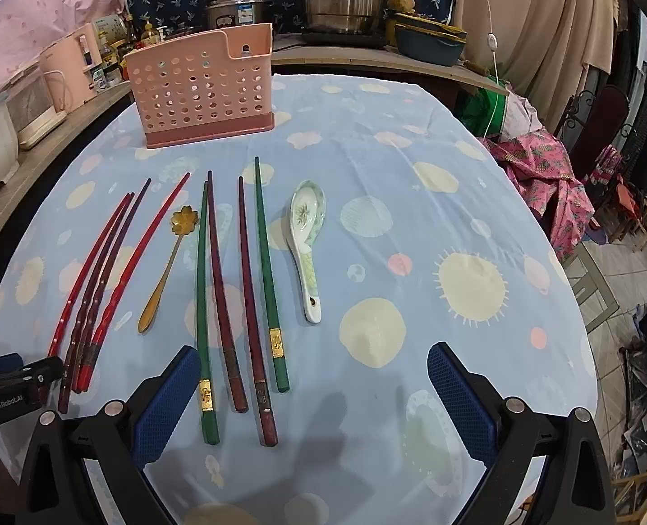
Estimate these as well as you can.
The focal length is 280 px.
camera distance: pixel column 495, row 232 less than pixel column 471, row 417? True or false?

false

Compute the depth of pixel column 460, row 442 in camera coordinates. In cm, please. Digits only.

13.0

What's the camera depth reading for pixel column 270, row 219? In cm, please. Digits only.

23.2

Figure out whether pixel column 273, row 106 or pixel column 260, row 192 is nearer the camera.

pixel column 260, row 192

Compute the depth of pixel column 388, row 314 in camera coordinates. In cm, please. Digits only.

18.4

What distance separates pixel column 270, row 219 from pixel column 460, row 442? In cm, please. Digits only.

22.0

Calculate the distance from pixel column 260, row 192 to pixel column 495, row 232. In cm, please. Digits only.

23.0

